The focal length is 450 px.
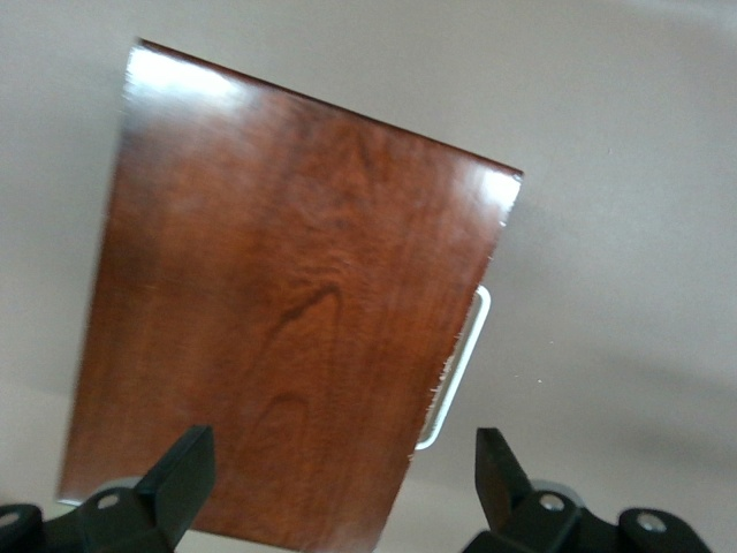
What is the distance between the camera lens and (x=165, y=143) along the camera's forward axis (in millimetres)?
282

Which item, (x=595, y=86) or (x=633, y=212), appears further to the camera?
(x=633, y=212)

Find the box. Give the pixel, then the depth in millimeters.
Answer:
(288, 323), 317 millimeters

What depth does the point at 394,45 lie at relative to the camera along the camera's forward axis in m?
0.471

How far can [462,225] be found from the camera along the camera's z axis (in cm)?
30.6

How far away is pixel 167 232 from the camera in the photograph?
0.297m

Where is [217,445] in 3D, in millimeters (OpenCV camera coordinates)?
(-118, 125, 338)

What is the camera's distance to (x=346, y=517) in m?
0.360

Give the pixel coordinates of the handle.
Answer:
(461, 369)

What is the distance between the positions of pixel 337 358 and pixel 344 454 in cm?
8.0

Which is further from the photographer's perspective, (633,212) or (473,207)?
(633,212)

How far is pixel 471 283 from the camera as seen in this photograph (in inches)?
12.46

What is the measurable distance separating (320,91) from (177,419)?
1.154 ft

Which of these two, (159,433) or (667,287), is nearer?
(159,433)

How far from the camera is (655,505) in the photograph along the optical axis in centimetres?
64.1

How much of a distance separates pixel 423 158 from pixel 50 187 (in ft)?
1.433

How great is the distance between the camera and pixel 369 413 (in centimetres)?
33.7

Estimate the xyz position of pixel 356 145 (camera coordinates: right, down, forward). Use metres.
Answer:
(-0.010, -0.088, 0.288)

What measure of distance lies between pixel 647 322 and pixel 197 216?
1.807 ft
